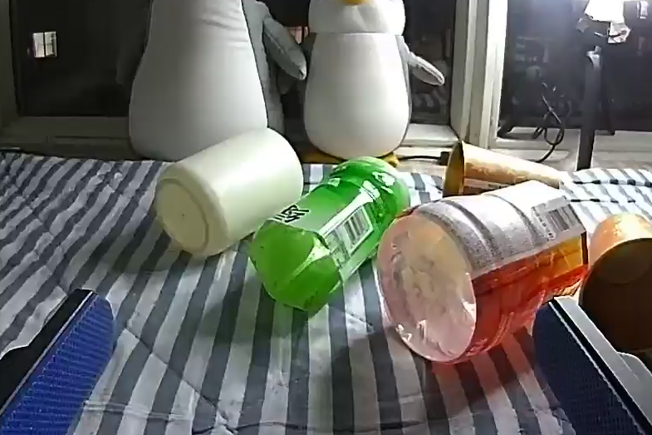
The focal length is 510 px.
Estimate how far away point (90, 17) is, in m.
0.657
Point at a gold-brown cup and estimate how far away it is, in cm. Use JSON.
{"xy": [642, 284], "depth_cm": 26.5}
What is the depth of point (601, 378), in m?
0.074
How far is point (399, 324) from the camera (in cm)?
27.1
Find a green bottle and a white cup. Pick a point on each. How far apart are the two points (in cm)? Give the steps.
Green bottle: at (330, 234), depth ~ 28.7 cm
White cup: at (231, 190), depth ~ 34.7 cm
Gap across the image ~ 7.0 cm
Depth gap = 34.7 - 28.7 = 6.0 cm
Distance = sqrt(gap across the image**2 + depth gap**2) = sqrt(7.0**2 + 6.0**2) = 9.2 cm
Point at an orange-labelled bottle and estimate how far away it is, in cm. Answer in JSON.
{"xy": [480, 280], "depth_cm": 21.8}
